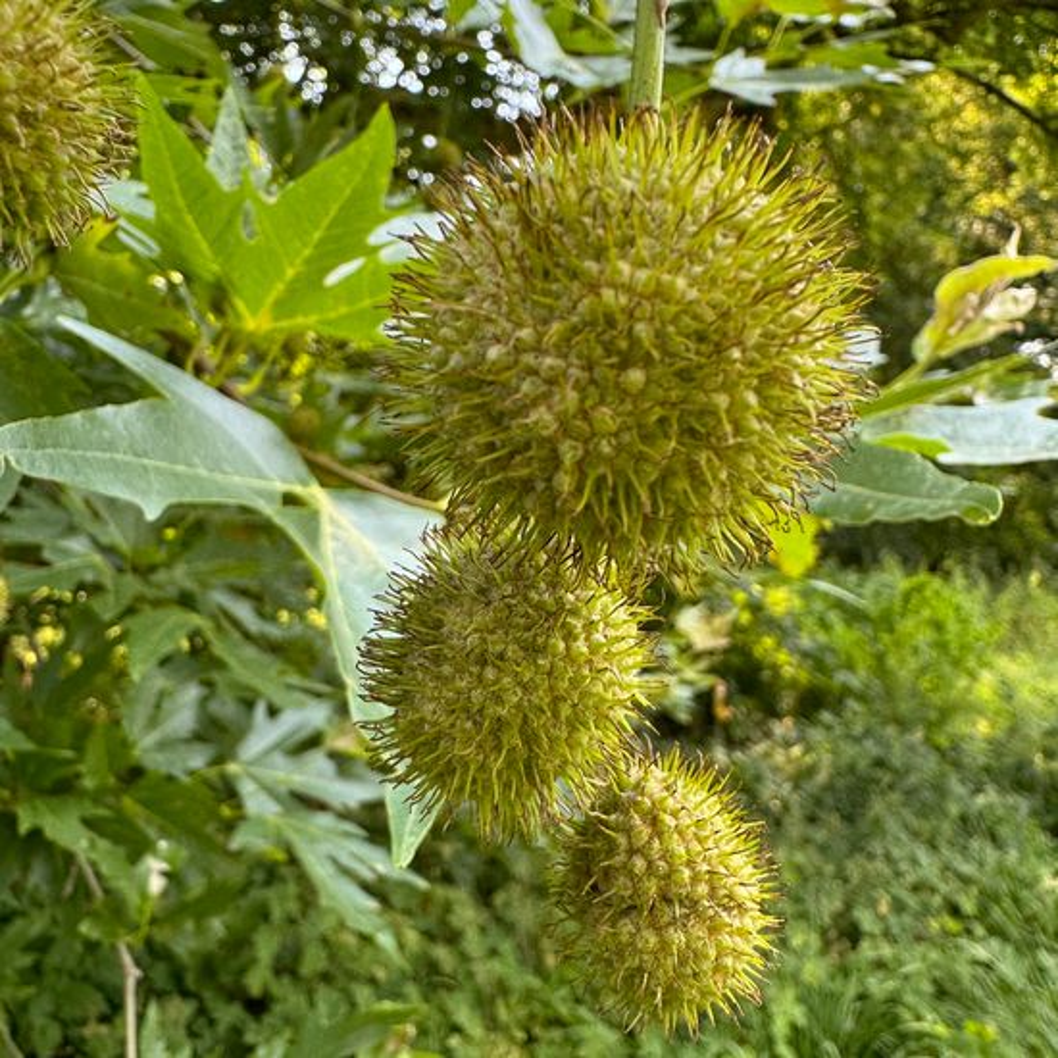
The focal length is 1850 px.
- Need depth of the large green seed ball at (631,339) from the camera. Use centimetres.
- 12.4 centimetres
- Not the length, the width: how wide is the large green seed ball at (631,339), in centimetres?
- 3.2 centimetres
